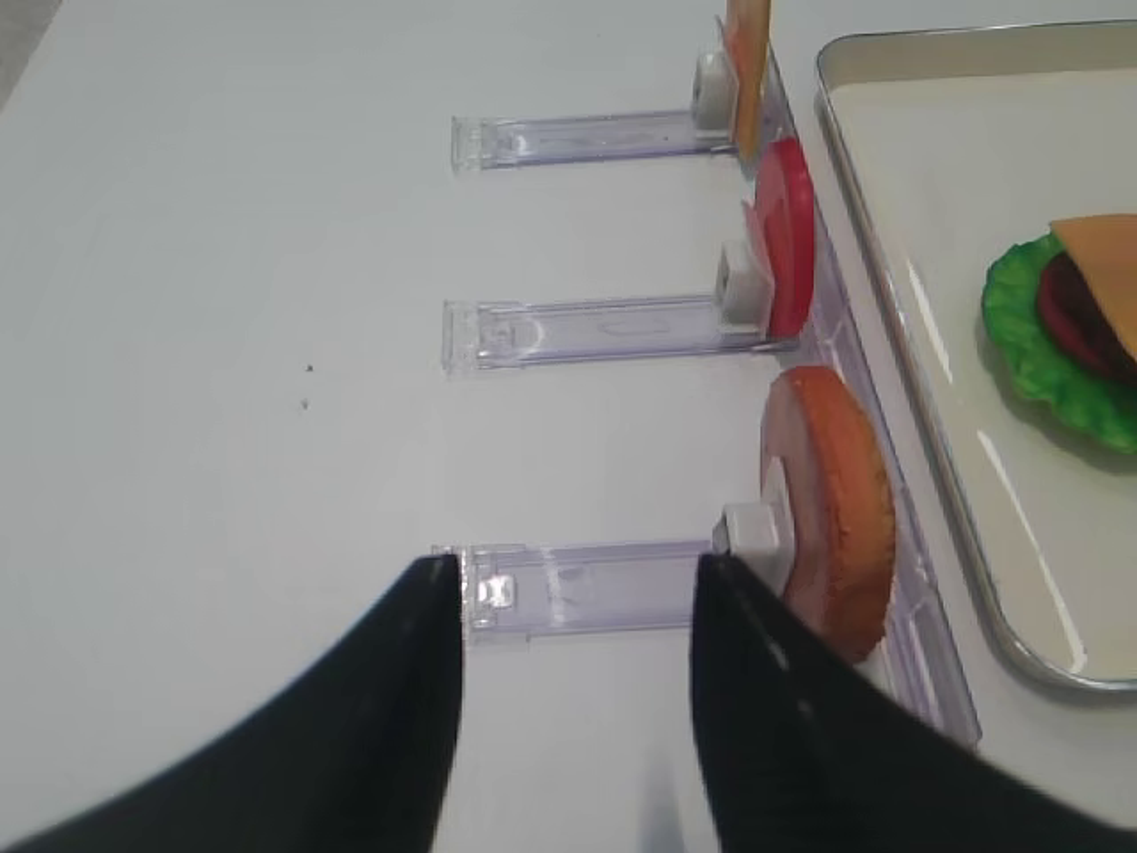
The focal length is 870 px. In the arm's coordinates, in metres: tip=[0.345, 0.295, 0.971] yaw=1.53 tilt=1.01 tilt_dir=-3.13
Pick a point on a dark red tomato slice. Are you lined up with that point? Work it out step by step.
Dark red tomato slice: at (779, 221)
Spot straight below the gripper: (620, 836)
Error right in the picture: about 0.075 m
Error up in the picture: about 0.207 m
Picture right, in the arm's axes = (cos(yaw), sin(yaw)) = (cos(1.53), sin(1.53)) = (0.041, 0.999)
Picture up, in the arm's axes = (-sin(yaw), cos(yaw)) = (-0.999, 0.041)
Move = error right * picture right + error up * picture up = 0.075 * (0.041, 0.999) + 0.207 * (-0.999, 0.041) = (-0.204, 0.083) m
Goal = tip + move = (0.345, 0.295) + (-0.204, 0.083) = (0.141, 0.378) m
Length of the move = sqrt((-0.204)^2 + 0.083^2) = 0.220 m
Lined up (within 0.02 m)? 0.220 >= 0.02, so no
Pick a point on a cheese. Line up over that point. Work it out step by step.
Cheese: at (1098, 244)
Spot straight below the gripper: (620, 836)
Error right in the picture: about 0.204 m
Error up in the picture: about 0.204 m
Picture right, in the arm's axes = (cos(yaw), sin(yaw)) = (cos(1.53), sin(1.53)) = (0.041, 0.999)
Picture up, in the arm's axes = (-sin(yaw), cos(yaw)) = (-0.999, 0.041)
Move = error right * picture right + error up * picture up = 0.204 * (0.041, 0.999) + 0.204 * (-0.999, 0.041) = (-0.195, 0.212) m
Goal = tip + move = (0.345, 0.295) + (-0.195, 0.212) = (0.150, 0.507) m
Length of the move = sqrt((-0.195)^2 + 0.212^2) = 0.288 m
Lined up to begin with (within 0.02 m)? 0.288 >= 0.02, so no
